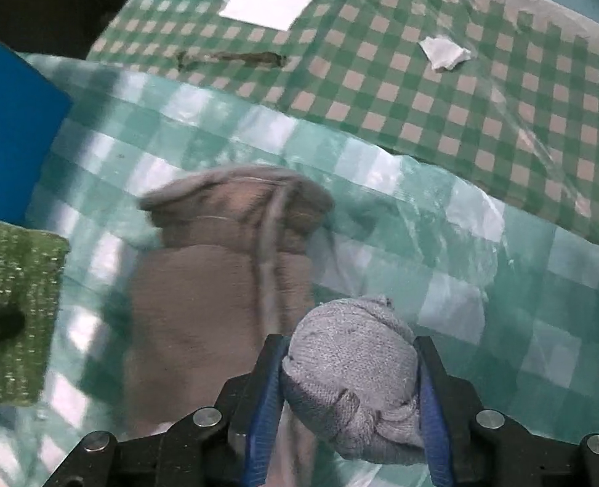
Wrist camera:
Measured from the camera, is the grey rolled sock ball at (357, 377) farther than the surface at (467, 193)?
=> No.
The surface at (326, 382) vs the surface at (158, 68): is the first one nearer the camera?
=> Yes.
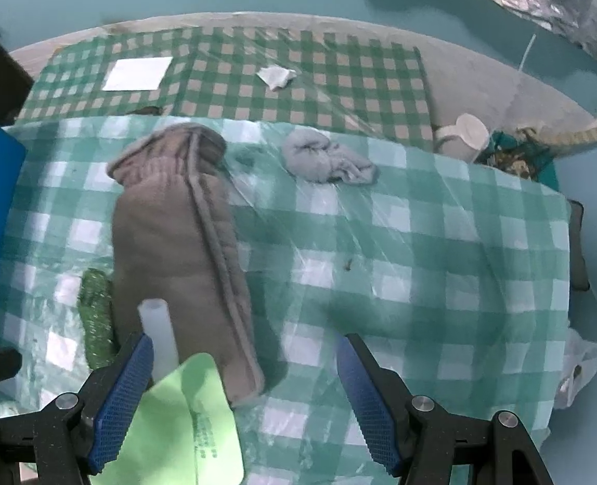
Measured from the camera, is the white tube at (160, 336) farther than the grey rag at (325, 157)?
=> No.
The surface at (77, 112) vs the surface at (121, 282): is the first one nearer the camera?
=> No.
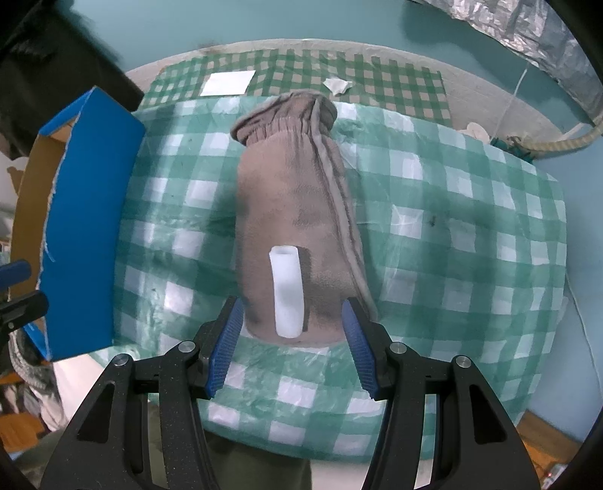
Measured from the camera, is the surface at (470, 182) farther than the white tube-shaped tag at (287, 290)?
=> Yes.
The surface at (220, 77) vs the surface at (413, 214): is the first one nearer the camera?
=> No.
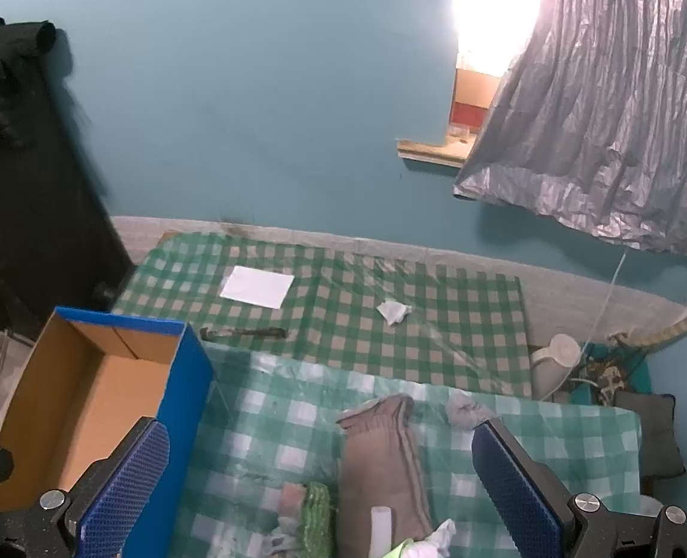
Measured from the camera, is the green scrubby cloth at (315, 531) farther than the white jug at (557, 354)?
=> No.
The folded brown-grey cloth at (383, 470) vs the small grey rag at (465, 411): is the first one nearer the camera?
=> Yes.
